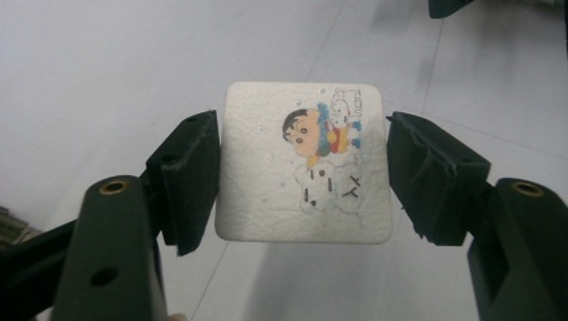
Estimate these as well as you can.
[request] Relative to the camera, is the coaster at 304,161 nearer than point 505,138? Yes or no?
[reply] Yes.
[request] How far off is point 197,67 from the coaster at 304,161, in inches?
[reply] 7.0 inches.
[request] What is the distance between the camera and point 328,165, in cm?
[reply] 9.1 centimetres.
